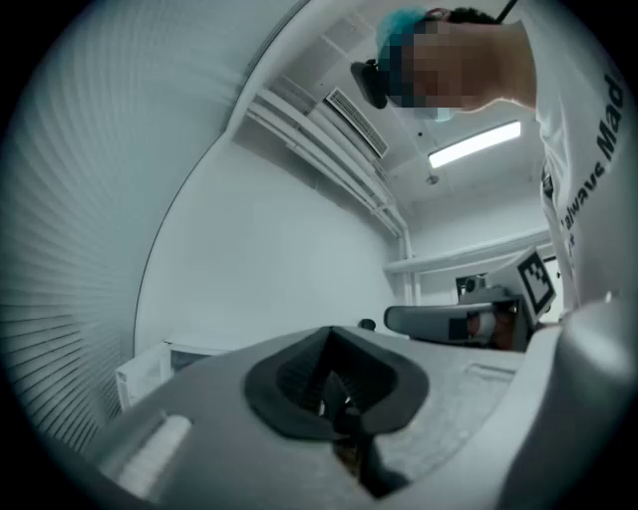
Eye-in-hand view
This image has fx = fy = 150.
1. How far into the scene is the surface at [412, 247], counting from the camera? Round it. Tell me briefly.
About 2.8 m from the camera.
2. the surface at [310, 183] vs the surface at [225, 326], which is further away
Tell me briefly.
The farther one is the surface at [310, 183].
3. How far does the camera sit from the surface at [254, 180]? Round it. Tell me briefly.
Estimated at 1.3 m.
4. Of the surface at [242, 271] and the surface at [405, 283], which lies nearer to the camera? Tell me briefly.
The surface at [242, 271] is in front.
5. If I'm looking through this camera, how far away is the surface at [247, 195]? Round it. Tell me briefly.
I'd say 1.2 m.
